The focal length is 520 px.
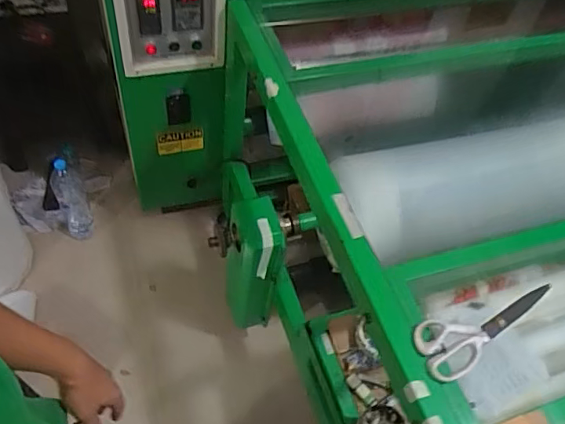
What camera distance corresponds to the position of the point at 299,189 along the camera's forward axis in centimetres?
160.4

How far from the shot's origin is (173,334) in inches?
59.63

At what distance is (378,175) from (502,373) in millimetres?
467

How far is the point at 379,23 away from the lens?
1.34 meters

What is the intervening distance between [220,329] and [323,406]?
488 millimetres

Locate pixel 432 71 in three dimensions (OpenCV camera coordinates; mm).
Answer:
(335, -314, 1152)

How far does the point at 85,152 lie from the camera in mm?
1703

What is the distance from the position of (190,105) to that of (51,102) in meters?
0.56

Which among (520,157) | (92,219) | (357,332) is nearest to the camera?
(357,332)

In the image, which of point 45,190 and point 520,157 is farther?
point 45,190

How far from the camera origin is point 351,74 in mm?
1006

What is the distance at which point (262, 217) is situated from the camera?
1.12 meters

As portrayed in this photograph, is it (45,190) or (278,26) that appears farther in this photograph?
(45,190)

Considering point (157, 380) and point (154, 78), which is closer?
point (154, 78)

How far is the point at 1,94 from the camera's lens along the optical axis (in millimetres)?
1587

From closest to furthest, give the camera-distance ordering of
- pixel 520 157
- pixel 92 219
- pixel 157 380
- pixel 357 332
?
1. pixel 357 332
2. pixel 520 157
3. pixel 157 380
4. pixel 92 219

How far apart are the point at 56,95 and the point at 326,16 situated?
86.1 cm

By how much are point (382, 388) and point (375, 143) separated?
67.6cm

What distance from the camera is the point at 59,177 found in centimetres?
142.9

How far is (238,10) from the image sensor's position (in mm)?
1063

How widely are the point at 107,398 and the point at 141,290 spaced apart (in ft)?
3.05

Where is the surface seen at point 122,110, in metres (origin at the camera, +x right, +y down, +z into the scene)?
(-0.420, -0.267, 1.361)

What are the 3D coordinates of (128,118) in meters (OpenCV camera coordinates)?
(-0.412, -0.249, 1.383)
